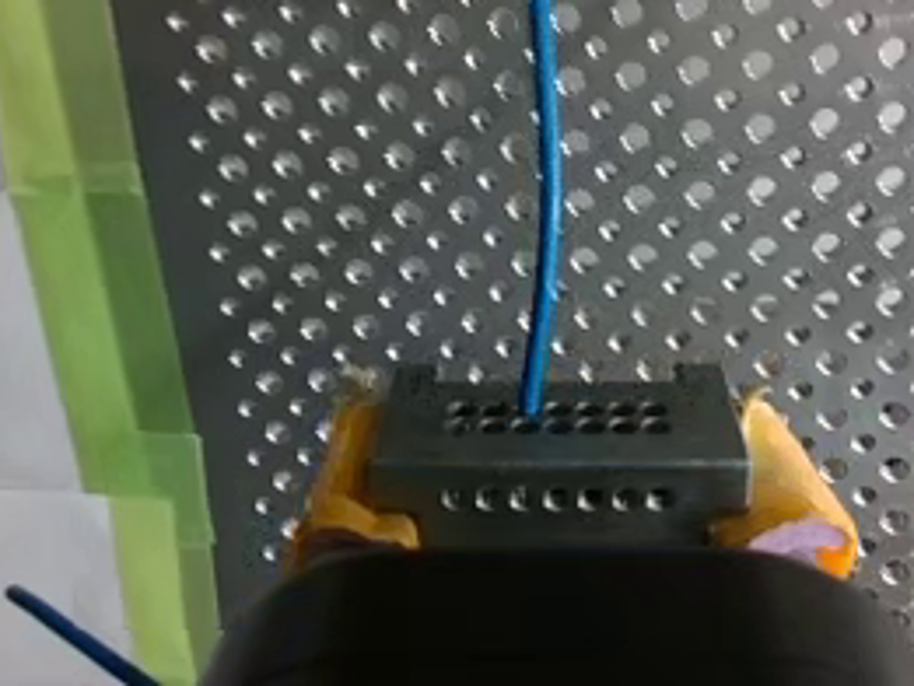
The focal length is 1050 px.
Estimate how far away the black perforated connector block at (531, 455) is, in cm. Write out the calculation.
Actual span ≈ 4.1 cm
Opposite edges: (372, 455), (744, 455)
Span in pixels = 744 - 372 = 372 px
Depth = focal length · actual span / span in pixels = 1050 · 4.1 / 372 = 11.6 cm
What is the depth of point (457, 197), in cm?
35.8
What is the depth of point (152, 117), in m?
0.37
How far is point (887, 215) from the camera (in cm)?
33.9
